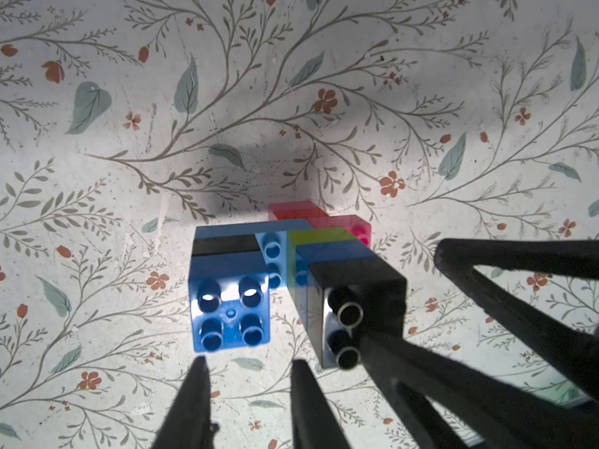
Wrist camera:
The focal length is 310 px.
The arm's lateral step to align the jaws with the dark blue lego brick at (x=337, y=251) is 3 centimeters right.
In the gripper's camera frame, the direction toward the dark blue lego brick at (x=337, y=251) is up.
